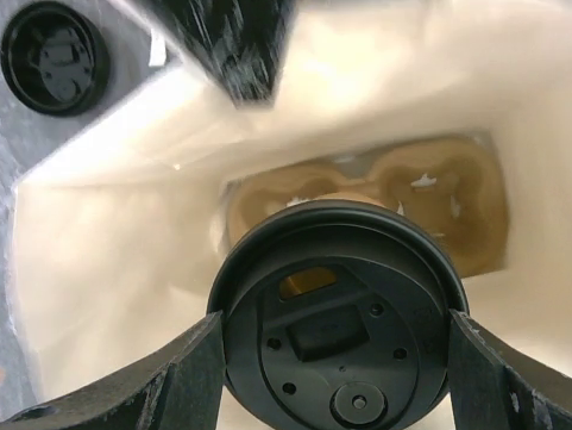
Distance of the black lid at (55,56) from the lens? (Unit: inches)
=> 15.6 inches
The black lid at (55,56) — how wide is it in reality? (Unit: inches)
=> 3.6 inches
